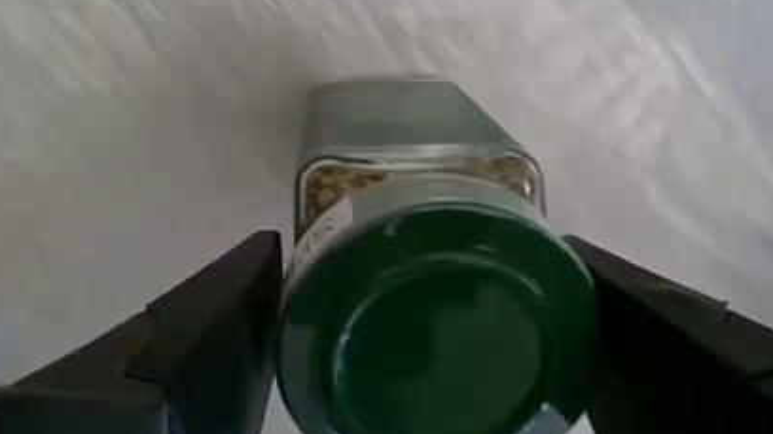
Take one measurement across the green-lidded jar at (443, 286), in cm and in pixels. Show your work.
Actual span ≈ 4.1 cm
Edge pixels: (286, 269), (595, 304)
Span in pixels = √((595 - 286)² + (304 - 269)²) = 311 px
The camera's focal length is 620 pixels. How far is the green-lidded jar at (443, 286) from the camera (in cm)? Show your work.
Depth = focal length · actual span / span in pixels = 620 · 4.1 / 311 = 8.2 cm
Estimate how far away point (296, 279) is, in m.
0.08
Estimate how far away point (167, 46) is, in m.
0.17
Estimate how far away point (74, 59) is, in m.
0.17
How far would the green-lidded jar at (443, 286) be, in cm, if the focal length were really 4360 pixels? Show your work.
Depth = focal length · actual span / span in pixels = 4360 · 4.1 / 311 = 57.5 cm
